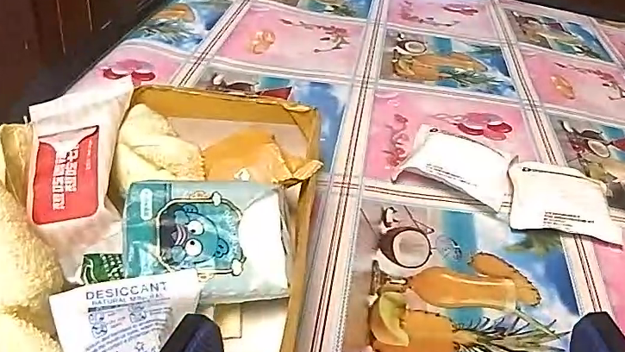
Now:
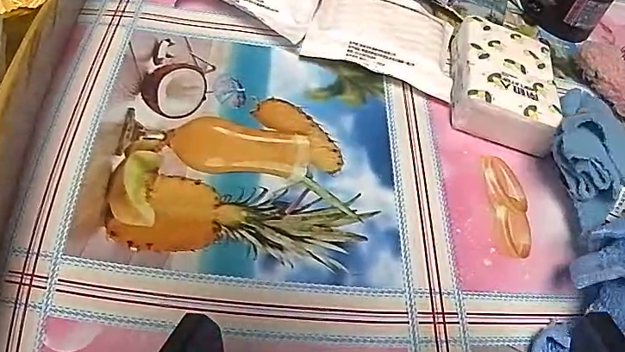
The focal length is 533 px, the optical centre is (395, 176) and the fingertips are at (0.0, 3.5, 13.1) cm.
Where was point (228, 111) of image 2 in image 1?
[451, 263]
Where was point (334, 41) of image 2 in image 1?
[531, 210]
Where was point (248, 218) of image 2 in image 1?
[478, 339]
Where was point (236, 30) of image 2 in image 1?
[444, 200]
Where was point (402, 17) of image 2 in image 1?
[573, 185]
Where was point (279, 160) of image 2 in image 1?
[495, 297]
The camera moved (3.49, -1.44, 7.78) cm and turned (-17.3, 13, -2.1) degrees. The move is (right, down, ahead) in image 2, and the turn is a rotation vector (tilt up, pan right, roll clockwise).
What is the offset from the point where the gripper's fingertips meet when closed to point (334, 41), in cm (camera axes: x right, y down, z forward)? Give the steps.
Same point in image 1: (531, 210)
Lens distortion: too large to triangulate
Estimated depth ≈ 25.9 cm
Right of the camera = (x - centre x) × depth / focal length = (334 - 395) × 25.9 / 533 = -3.0 cm
Down from the camera = (y - centre y) × depth / focal length = (41 - 176) × 25.9 / 533 = -6.6 cm
Offset = (right, down, depth) - fingertips = (-3.0, -6.6, 25.9) - (0.0, 3.5, 13.1) = (-3.0, -10.1, 12.8) cm
Between the fingers? no
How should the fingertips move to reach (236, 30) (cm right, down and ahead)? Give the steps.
Same point in image 1: (444, 200)
Lens distortion: too large to triangulate
Estimated depth ≈ 25.3 cm
Right of the camera ≈ -8.0 cm
Down from the camera ≈ -7.3 cm
Offset = (right, down, depth) - fingertips = (-8.0, -7.3, 25.3) - (0.0, 3.5, 13.1) = (-8.0, -10.8, 12.2) cm
Between the fingers? no
